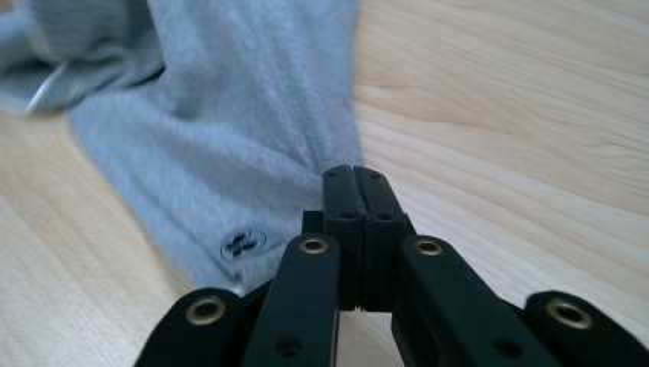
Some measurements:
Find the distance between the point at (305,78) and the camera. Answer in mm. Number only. 158
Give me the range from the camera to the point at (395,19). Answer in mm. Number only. 216
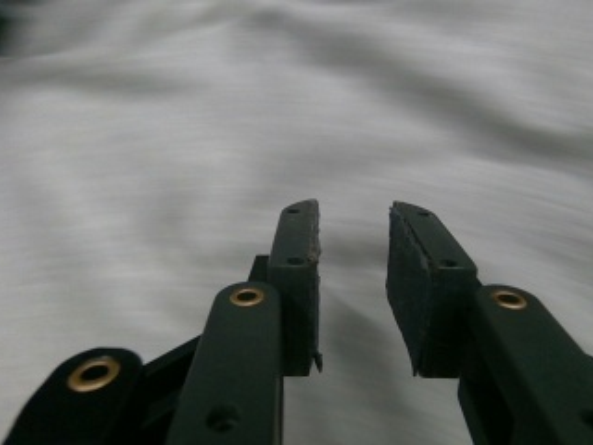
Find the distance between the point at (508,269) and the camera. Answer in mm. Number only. 134
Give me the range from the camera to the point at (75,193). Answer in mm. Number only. 160
